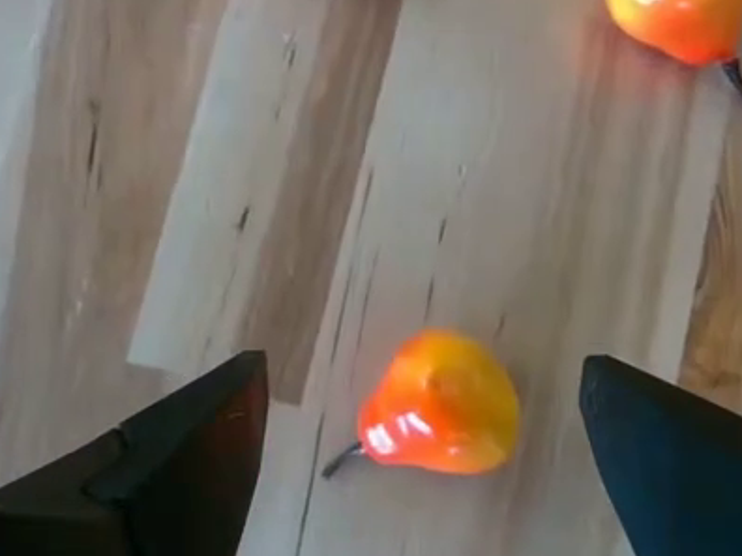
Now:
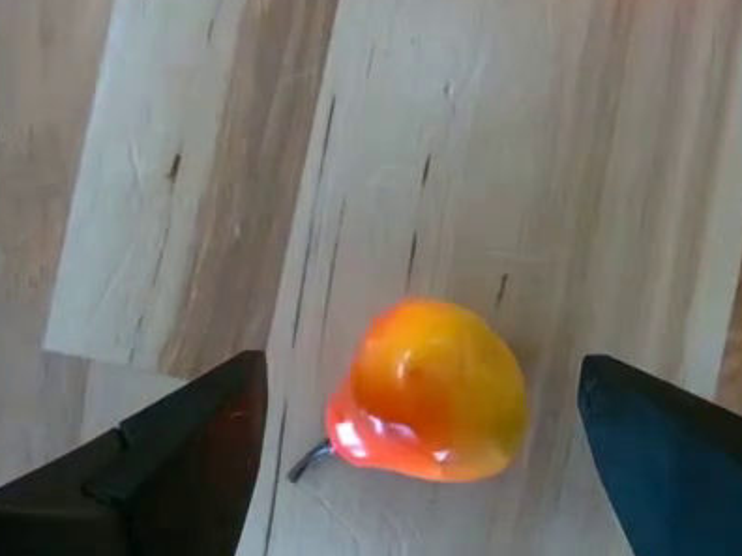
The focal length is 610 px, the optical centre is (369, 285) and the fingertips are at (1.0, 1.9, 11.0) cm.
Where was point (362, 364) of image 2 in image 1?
[391, 379]
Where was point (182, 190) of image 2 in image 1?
[248, 237]
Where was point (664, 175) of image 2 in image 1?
[629, 242]
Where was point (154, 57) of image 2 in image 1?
[232, 132]
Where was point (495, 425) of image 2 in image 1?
[495, 430]
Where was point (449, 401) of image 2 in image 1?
[460, 409]
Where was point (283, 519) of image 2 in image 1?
[316, 510]
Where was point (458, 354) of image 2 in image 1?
[467, 372]
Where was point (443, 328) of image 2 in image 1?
[455, 351]
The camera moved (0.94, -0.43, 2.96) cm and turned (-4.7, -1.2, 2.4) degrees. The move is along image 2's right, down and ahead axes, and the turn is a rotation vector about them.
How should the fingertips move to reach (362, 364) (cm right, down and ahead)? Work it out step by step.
Match in image 1: (391, 379)
Lens distortion: small
Without the rotation = (391, 379) rotated by (4.7, 1.2, -2.4) degrees = (406, 327)
Shift in x = 406 - 362 = 44 px
Pixels from centre = 406 - 369 = 37 px
Depth = (focal length · move right - pixels from centre · move ahead) / shift = (610 · 0.94 - 37 · 2.96) / 44 = (573.4 - 109.52) / 44 = 463.88 / 44 = 10.5 cm
Right of the camera = (x - centre x) · depth / focal length = (362 - 369) · 10.5 / 610 = -0.1 cm
Down from the camera = (y - centre y) · depth / focal length = (364 - 285) · 10.5 / 610 = 1.4 cm
From the fingertips = (right, down, depth) - fingertips = (-0.1, 1.4, 10.5) - (1.0, 1.9, 11.0) = (-1.1, -0.5, -0.5) cm
Between the fingers? yes
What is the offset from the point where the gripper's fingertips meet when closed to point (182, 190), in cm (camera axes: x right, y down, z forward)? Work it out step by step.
Match in image 1: (248, 237)
Lens distortion: small
Without the rotation = (248, 237) rotated by (4.7, 1.2, -2.4) degrees = (257, 191)
Shift in x = 257 - 182 = 75 px
Pixels from centre = 257 - 369 = -112 px
Depth = (focal length · move right - pixels from centre · move ahead) / shift = (610 · 0.94 - (-112) · 2.96) / 75 = (573.4 - (-331.52)) / 75 = 904.92 / 75 = 12.1 cm
Right of the camera = (x - centre x) · depth / focal length = (182 - 369) · 12.1 / 610 = -3.7 cm
Down from the camera = (y - centre y) · depth / focal length = (190 - 285) · 12.1 / 610 = -1.9 cm
From the fingertips = (right, down, depth) - fingertips = (-3.7, -1.9, 12.1) - (1.0, 1.9, 11.0) = (-4.7, -3.8, 1.1) cm
Between the fingers? no
